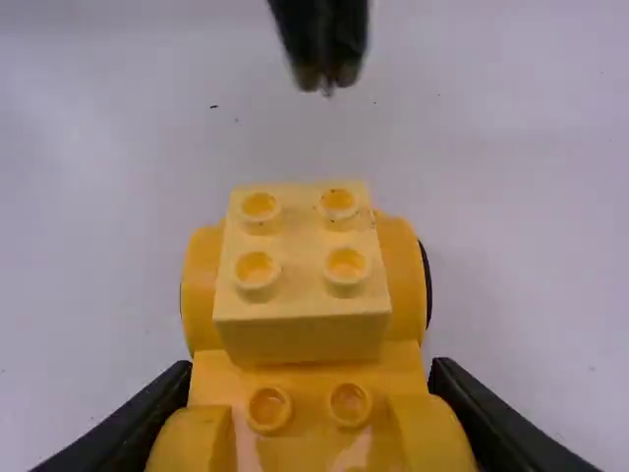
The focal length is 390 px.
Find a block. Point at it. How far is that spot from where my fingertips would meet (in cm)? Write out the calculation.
Where the fingertips would meet: at (318, 382), depth ≈ 9.5 cm
Block: at (302, 295), depth ≈ 7.0 cm
Ahead = object depth − fingertip depth = 7.0 − 9.5 = -2.5 cm
Right of the fingertips ≈ -0.3 cm
Down from the fingertips ≈ -2.5 cm
Total distance = √(ahead² + right² + down²) = √((-2.5)² + (-0.3)² + (-2.5)²) = 3.5 cm
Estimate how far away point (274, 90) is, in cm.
18.4
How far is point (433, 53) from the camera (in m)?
0.201
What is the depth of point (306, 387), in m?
0.077
